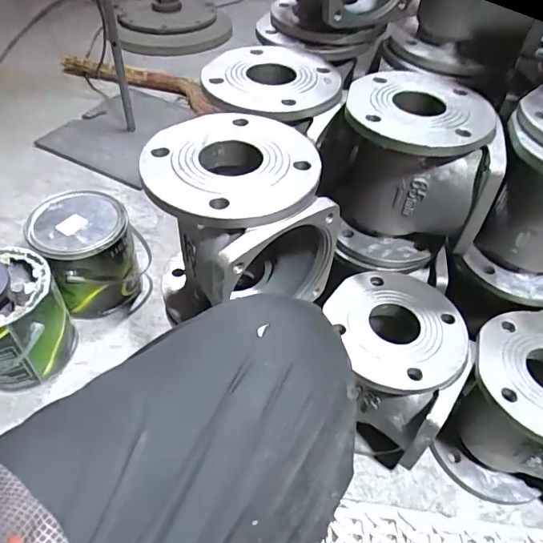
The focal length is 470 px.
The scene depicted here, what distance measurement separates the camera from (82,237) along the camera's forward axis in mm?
706

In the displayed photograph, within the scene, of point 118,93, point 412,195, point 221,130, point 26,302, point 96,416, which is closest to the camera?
point 96,416

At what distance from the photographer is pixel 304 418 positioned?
28.0cm

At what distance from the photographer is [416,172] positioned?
553mm

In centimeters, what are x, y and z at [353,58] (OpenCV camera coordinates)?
(11.3, -29.5, 64.8)

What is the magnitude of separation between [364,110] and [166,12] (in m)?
0.969

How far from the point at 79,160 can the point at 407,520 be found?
96.2cm

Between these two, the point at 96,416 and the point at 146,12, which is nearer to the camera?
the point at 96,416

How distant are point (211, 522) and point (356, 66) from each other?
1.998 ft

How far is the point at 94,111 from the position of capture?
1152 mm

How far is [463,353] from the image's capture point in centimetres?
55.9

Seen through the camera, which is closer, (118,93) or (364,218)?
(364,218)

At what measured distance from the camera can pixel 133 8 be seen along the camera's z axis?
132.6 centimetres

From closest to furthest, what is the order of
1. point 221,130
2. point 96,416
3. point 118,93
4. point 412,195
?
point 96,416 < point 221,130 < point 412,195 < point 118,93

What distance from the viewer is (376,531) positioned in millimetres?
425

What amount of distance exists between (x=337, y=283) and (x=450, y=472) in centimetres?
29.9

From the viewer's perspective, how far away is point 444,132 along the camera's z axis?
1.658 ft

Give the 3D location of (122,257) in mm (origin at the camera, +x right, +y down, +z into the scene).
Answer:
(-238, -22, 748)

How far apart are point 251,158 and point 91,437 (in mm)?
314

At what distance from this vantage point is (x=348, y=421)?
0.310 m

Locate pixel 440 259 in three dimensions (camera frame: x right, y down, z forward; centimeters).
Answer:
(23.7, -1.7, 65.9)

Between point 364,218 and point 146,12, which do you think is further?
point 146,12
